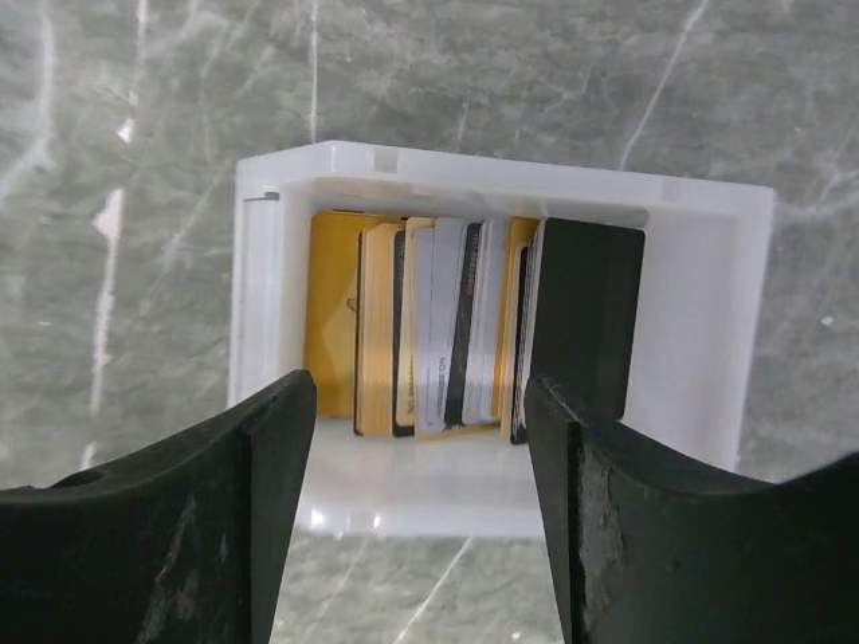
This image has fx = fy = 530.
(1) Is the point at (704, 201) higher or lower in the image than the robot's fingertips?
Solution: The point at (704, 201) is higher in the image.
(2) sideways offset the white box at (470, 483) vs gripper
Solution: From here, 0.6 in right.
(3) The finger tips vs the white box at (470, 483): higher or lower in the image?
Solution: The finger tips are higher in the image.
